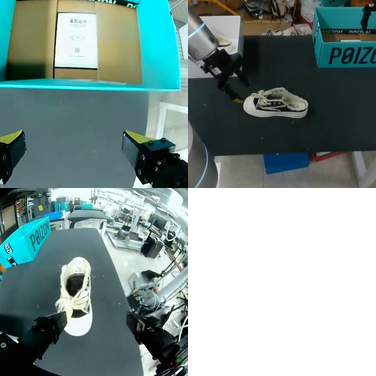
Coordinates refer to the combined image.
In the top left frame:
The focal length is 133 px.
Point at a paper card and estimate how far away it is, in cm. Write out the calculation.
Position in the image: (77, 40)
Edge pixels: (55, 39), (97, 41)
Span in the image = √((97 − 55)² + (41 − 39)²) = 42 px
Physical span ≈ 11.5 cm
Depth = focal length × physical span ÷ span in the image = 133 × 11.5 ÷ 42 = 36.4 cm
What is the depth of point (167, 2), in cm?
19.9
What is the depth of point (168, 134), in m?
0.470
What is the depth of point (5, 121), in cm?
34.7
